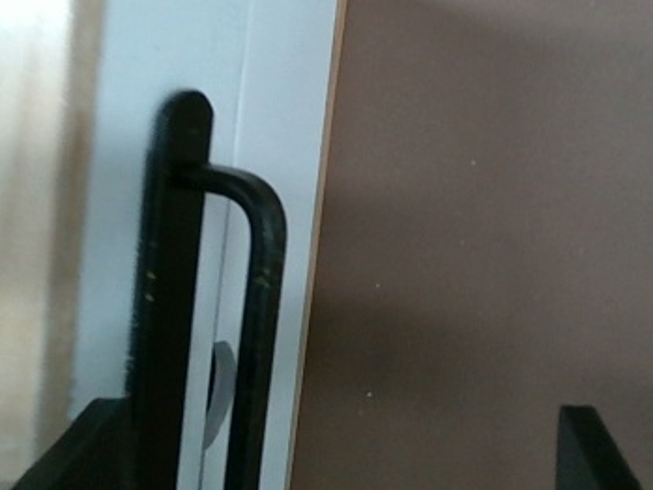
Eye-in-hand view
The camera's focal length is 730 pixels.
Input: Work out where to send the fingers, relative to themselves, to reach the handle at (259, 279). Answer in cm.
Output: 2.6 cm left, then 3.0 cm up, then 3.6 cm forward
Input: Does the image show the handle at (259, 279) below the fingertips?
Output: no
